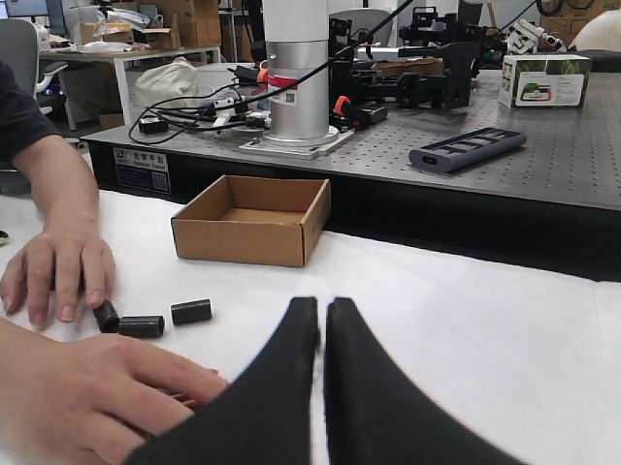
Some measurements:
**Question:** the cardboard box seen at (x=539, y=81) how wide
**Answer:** That'd be about 94 millimeters.

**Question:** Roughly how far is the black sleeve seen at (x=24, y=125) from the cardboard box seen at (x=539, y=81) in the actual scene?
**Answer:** 844 millimeters

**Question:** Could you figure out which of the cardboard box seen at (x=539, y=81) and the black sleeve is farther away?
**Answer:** That's the cardboard box.

